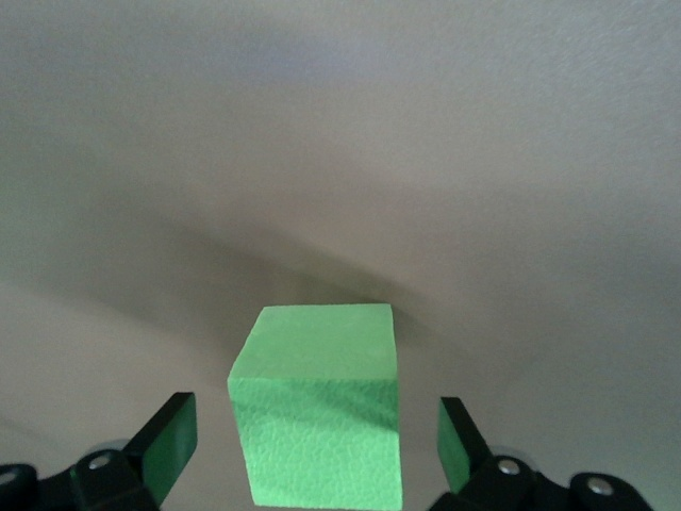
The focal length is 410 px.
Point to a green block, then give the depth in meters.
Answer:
(320, 416), 0.139 meters

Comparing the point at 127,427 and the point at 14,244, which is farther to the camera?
the point at 127,427

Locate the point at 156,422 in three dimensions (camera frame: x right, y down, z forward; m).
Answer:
(-0.057, 0.050, 0.126)

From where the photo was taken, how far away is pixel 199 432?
243mm

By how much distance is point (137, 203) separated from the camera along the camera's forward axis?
0.179 metres

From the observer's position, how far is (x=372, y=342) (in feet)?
0.510

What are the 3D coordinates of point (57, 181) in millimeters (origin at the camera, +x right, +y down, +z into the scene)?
(-125, -34, 178)

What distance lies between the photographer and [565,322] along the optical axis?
0.592 feet

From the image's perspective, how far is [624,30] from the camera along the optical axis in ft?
0.426

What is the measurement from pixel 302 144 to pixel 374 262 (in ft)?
0.188

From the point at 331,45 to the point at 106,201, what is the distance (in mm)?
117

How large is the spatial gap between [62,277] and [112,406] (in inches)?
3.47

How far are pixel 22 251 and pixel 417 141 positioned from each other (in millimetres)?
193

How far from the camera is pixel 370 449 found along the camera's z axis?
5.63 inches

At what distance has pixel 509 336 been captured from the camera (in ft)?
0.615

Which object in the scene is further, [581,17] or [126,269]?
[126,269]

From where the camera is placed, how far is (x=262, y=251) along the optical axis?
18.2 cm

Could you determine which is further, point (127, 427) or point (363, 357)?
point (127, 427)
